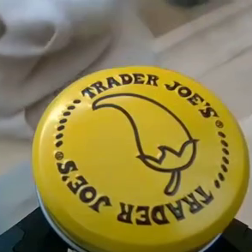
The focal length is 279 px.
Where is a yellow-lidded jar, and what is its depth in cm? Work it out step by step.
Position in the image: (141, 163)
Endpoints: (39, 199), (242, 135)
Apparent span = √((242 - 39)² + (199 - 135)²) = 213 px
Real span ≈ 4.8 cm
Depth = focal length × real span / apparent span = 279 × 4.8 / 213 = 6.3 cm
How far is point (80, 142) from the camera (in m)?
0.062
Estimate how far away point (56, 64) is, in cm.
20.2
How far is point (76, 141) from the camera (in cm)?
6.2
